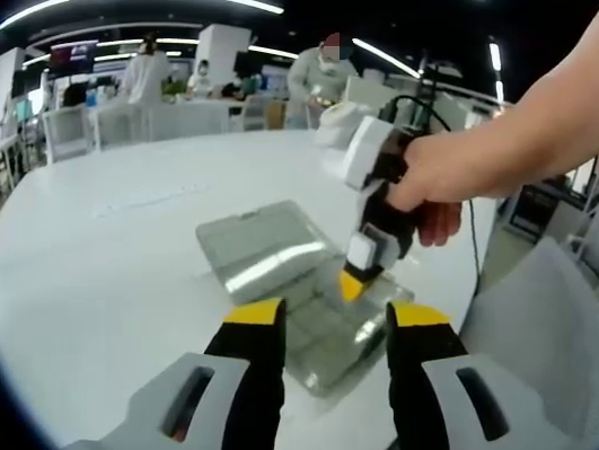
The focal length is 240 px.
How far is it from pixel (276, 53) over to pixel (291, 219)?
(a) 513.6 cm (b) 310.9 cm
a
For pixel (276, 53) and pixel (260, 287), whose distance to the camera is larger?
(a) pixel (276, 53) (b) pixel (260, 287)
a
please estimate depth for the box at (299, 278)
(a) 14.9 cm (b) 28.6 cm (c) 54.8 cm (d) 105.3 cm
b
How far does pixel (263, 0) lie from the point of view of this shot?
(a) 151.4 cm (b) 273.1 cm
b
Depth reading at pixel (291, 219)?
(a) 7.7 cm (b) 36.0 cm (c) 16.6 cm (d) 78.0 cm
b
